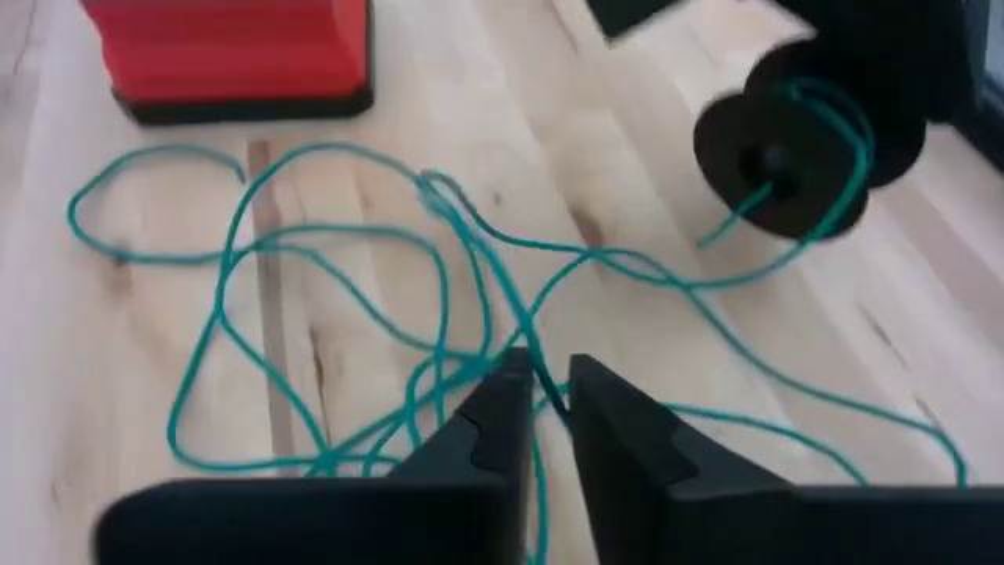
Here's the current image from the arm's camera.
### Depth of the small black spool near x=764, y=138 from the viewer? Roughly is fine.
Close to 7 in.

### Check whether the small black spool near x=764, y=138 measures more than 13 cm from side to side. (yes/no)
no

